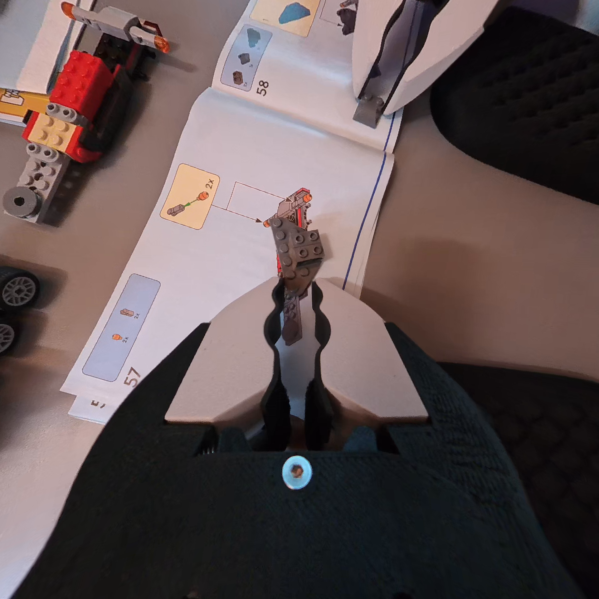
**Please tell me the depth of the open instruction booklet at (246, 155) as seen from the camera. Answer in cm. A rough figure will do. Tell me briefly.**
It's about 16 cm away.

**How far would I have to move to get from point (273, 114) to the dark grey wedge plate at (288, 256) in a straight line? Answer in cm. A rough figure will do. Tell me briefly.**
My estimate is 10 cm.

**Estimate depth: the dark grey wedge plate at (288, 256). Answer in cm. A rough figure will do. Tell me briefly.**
About 15 cm.

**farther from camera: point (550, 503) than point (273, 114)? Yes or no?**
No.

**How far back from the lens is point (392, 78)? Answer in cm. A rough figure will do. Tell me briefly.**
The depth is 18 cm.

